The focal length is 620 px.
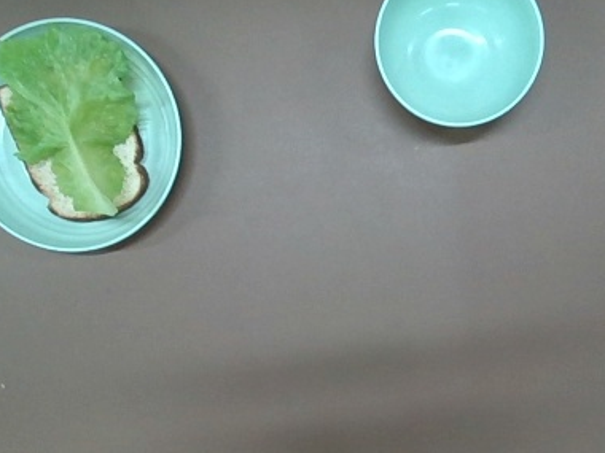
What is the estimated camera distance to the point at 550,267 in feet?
1.77

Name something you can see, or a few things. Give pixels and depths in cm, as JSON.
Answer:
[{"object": "pale green bowl", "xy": [460, 37], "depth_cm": 54.0}]

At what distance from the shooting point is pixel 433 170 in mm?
553

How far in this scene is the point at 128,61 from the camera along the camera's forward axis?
569mm

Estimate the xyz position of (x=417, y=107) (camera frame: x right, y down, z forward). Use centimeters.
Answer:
(9.7, -9.9, 52.4)

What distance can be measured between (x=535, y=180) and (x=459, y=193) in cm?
6.9

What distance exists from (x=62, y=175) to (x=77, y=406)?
0.705 feet

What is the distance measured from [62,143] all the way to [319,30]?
24.3 centimetres

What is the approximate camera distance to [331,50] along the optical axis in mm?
565

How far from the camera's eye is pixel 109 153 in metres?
0.56

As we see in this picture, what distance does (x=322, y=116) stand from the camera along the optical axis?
0.56 meters

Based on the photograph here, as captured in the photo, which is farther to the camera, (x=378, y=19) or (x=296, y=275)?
(x=296, y=275)

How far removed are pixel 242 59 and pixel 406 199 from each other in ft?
0.63

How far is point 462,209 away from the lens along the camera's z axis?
0.55m

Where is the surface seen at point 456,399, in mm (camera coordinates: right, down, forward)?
(141, 159, 546)

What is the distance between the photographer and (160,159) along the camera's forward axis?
56.9 cm

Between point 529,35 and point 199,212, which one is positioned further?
point 199,212
